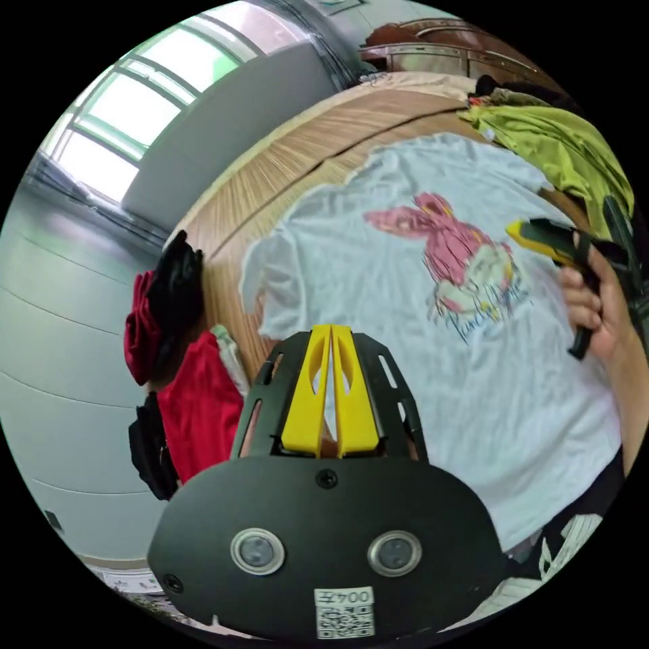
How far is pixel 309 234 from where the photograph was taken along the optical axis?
428mm

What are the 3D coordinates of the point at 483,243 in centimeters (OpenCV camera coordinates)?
(27.1, -15.0, 24.3)

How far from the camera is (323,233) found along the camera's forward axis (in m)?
0.41

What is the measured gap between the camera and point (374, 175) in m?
0.38

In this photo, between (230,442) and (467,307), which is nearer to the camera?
(467,307)

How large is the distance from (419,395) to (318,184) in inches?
23.04

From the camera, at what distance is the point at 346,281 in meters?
0.35

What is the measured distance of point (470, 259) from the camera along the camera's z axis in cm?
25.2

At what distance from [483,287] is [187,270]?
0.80 meters

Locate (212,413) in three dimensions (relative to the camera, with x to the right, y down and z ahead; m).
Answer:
(-0.270, 0.195, 0.379)

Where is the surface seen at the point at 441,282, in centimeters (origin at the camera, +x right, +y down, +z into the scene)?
(18.7, -7.8, 27.3)

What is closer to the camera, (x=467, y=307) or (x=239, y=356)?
(x=467, y=307)

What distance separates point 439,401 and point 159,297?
2.627 feet

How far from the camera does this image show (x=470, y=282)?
0.815ft

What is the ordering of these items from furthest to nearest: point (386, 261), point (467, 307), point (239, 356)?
point (239, 356) > point (386, 261) > point (467, 307)

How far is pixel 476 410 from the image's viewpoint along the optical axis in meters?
0.21

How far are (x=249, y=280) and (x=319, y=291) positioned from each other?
15.0cm

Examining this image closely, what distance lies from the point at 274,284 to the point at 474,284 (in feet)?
1.22

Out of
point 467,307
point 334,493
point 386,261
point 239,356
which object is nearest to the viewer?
point 334,493

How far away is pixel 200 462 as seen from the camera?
370 mm

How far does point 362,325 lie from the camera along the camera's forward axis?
32.0 centimetres

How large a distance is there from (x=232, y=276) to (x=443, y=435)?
2.100 ft
